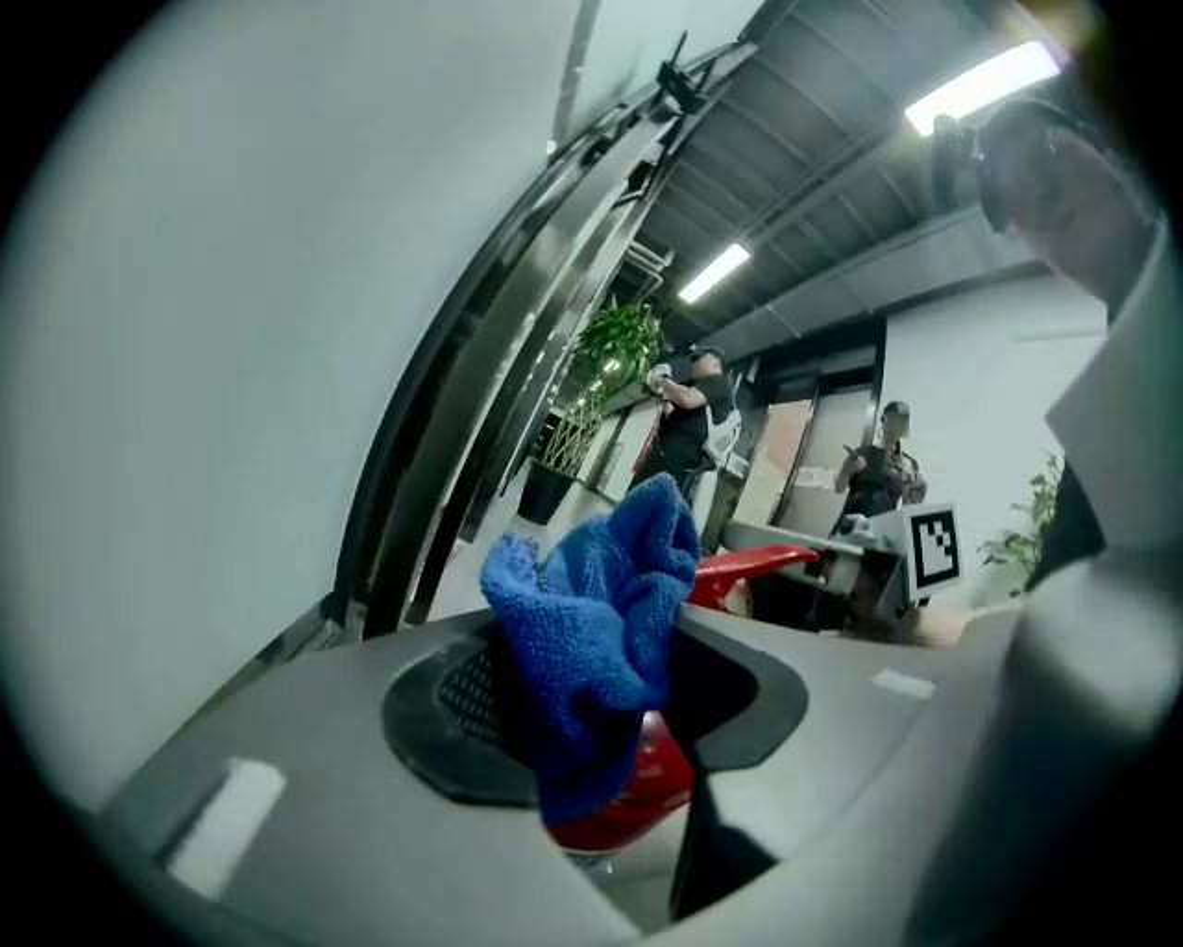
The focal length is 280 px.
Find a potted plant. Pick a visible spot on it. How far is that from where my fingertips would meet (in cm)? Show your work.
Where the fingertips would meet: pixel (606, 600), depth ≈ 11.0 cm
Potted plant: pixel (618, 346), depth ≈ 179.5 cm
Forward = object depth − fingertip depth = 179.5 − 11.0 = 168.5 cm
Right of the fingertips ≈ 20.0 cm
Down from the fingertips ≈ -91.1 cm
Total distance = √(forward² + right² + down²) = √(168.5² + 20.0² + (-91.1)²) = 192.6 cm
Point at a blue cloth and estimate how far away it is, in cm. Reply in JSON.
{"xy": [588, 620], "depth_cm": 8.0}
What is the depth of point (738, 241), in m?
2.163
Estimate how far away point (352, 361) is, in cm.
16.8
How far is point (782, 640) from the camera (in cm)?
6.5
